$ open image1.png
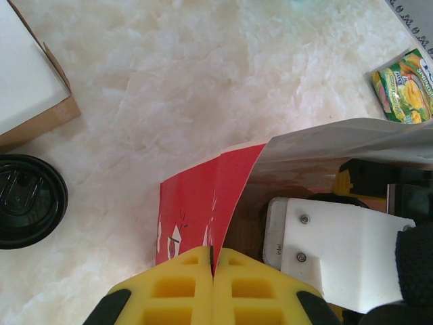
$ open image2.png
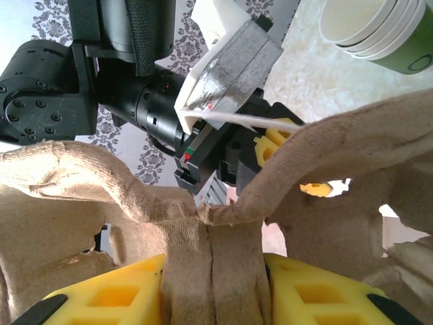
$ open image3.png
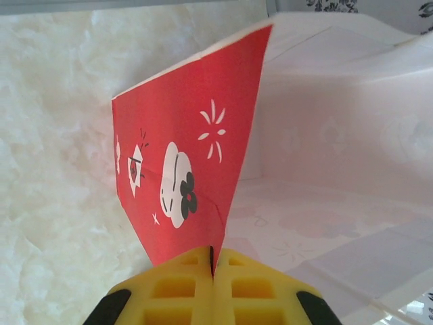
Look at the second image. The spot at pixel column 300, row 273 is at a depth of 7 cm.
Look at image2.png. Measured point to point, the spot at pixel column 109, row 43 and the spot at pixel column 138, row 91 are 4 cm apart.
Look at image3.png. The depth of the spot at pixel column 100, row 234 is 30 cm.
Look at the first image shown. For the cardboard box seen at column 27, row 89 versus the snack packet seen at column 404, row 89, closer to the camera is the cardboard box.
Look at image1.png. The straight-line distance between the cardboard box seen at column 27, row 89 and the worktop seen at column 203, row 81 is 20 cm.
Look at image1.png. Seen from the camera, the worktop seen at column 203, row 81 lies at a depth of 36 cm.
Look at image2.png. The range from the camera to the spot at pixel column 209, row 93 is 14 cm.
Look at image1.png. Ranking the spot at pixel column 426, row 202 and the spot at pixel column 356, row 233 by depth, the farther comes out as the spot at pixel column 426, row 202.
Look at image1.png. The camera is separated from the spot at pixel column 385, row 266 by 14 cm.
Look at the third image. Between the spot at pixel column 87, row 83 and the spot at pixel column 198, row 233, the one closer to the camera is the spot at pixel column 198, row 233.
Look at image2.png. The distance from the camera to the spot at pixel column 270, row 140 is 18 cm.
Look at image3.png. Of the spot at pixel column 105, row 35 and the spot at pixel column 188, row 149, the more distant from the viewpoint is the spot at pixel column 105, row 35.
